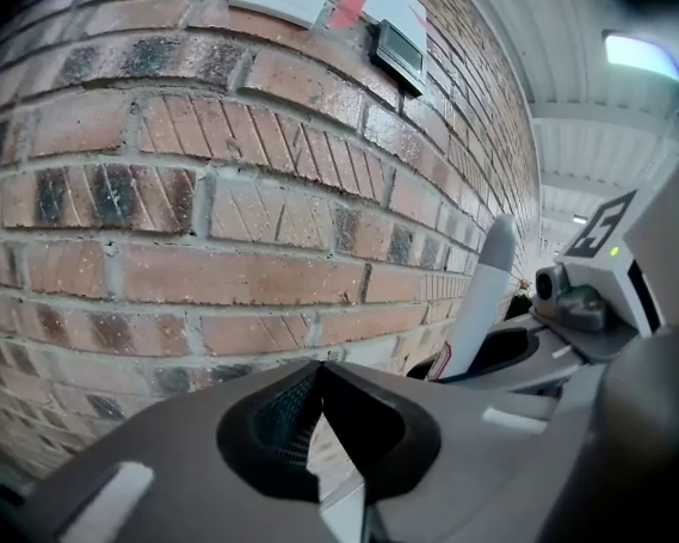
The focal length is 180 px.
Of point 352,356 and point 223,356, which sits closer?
point 223,356

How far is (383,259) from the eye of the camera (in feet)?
0.749

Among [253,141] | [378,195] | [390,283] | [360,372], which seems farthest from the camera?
[390,283]

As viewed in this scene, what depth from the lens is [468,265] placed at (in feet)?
1.330

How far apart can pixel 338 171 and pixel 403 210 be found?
0.347ft

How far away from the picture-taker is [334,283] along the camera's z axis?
0.649ft

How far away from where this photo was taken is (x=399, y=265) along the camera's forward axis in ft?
0.816

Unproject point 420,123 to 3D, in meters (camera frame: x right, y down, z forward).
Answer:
(0.115, -0.204, 0.201)

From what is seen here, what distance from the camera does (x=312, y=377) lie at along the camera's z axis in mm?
91

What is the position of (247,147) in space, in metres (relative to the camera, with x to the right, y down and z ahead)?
(-0.070, -0.099, 0.115)

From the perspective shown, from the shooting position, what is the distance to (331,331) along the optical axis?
0.216 m

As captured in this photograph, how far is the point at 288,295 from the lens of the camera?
171 mm

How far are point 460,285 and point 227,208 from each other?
0.488m

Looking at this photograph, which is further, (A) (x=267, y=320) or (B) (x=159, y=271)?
(A) (x=267, y=320)

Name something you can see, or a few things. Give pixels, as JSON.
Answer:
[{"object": "handle", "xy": [480, 296]}]

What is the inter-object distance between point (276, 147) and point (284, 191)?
0.125ft

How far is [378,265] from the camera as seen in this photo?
0.743 ft

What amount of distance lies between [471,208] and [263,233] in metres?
0.420
